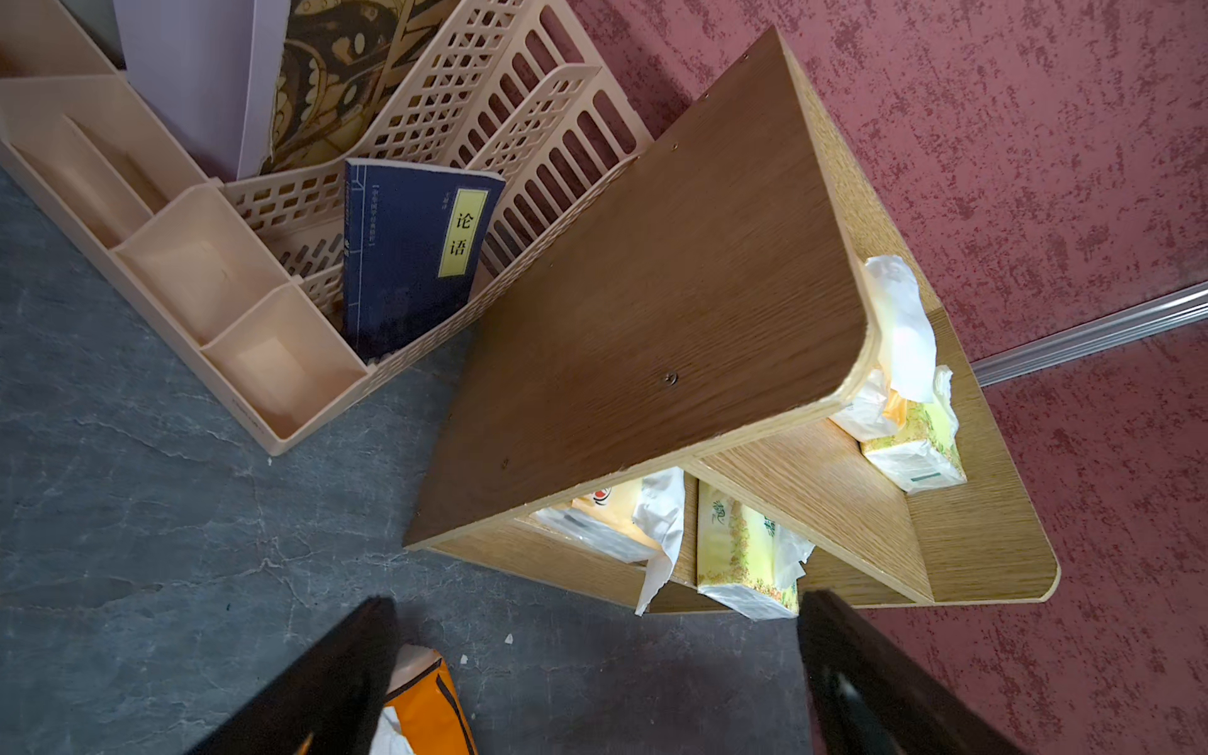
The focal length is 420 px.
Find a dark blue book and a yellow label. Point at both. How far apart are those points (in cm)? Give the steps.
Dark blue book: pixel (417, 211), depth ≈ 35.6 cm
Yellow label: pixel (472, 197), depth ≈ 38.2 cm
Offset across the image ≈ 4.3 cm
Depth offset = 38.2 - 35.6 = 2.6 cm
Distance = sqrt(offset across the image^2 + depth offset^2) = sqrt(4.3^2 + 2.6^2) = 5.0 cm
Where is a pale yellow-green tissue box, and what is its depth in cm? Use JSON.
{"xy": [916, 457], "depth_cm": 32.3}
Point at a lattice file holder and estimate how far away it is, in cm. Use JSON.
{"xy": [224, 260], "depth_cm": 34.1}
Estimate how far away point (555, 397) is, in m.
0.28
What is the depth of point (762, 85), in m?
0.25
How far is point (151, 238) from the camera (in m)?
0.30
